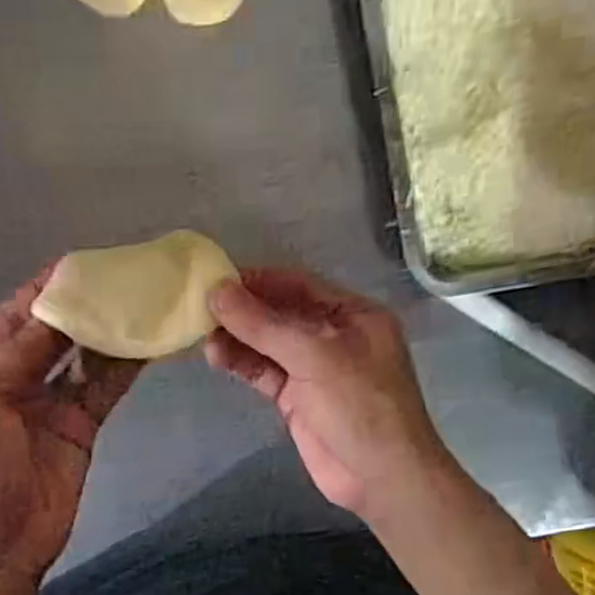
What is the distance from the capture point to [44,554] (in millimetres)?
340

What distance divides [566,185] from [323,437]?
364mm

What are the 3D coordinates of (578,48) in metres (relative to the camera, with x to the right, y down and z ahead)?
(0.211, -0.184, 0.621)

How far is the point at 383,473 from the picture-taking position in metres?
0.347

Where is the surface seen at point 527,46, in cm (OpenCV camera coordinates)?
(17.4, -18.8, 62.4)

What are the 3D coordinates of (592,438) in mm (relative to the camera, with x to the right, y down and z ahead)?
(292, 142, 776)

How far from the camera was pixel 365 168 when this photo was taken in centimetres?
63.6

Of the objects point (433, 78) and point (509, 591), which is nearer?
point (509, 591)

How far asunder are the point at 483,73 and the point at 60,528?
1.531 ft

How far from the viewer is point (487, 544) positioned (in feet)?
1.163

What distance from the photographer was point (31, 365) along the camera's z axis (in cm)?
35.1

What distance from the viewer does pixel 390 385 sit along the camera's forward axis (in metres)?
0.357

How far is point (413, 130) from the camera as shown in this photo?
2.084ft

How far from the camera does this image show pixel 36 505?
0.341 meters

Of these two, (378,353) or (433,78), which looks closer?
(378,353)

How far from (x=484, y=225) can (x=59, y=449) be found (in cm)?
39.4

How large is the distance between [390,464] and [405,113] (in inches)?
14.30

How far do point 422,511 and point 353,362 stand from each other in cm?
7.5

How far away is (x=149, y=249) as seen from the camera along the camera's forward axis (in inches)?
14.65

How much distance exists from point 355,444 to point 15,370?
6.18 inches

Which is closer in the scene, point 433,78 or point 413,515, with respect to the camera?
point 413,515
